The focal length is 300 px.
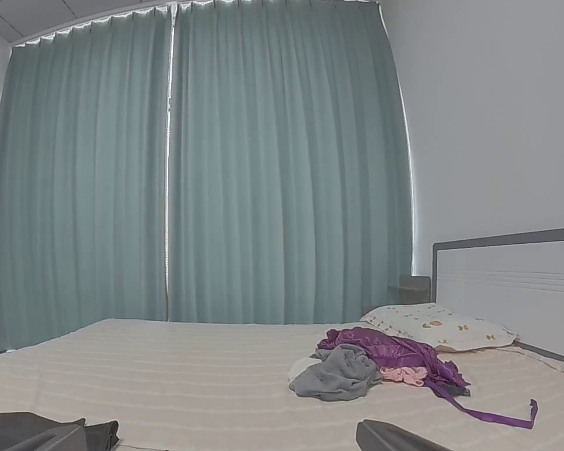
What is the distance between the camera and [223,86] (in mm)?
2089

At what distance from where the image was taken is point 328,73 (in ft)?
7.139

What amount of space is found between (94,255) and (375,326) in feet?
6.138

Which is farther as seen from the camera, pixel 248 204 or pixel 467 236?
pixel 248 204

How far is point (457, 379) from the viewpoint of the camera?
0.709 metres

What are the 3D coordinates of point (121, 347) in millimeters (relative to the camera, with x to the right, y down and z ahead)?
(-622, 469, 1005)

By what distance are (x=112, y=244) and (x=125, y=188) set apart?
1.334 ft

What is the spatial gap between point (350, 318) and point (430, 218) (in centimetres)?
82.1

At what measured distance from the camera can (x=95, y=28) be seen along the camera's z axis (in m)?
2.096

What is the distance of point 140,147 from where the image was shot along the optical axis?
197.5cm

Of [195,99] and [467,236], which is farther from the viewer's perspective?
[195,99]

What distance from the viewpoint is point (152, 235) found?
190.3cm

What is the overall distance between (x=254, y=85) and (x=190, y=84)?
456mm

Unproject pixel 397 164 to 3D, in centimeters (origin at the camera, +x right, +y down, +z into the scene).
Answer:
(81.5, -43.2, 213.8)

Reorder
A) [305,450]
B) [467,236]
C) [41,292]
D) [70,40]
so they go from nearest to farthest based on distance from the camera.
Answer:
[305,450]
[467,236]
[41,292]
[70,40]

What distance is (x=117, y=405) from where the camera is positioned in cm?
52.7

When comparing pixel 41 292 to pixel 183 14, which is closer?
pixel 41 292

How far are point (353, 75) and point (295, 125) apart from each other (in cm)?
62.1

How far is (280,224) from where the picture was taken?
1.989 meters

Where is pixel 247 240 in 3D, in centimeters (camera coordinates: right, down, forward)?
(-22.2, 9.5, 195.6)

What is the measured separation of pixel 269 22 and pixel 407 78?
1.098 m

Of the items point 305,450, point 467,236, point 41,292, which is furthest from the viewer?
point 41,292

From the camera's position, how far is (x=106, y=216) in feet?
6.242
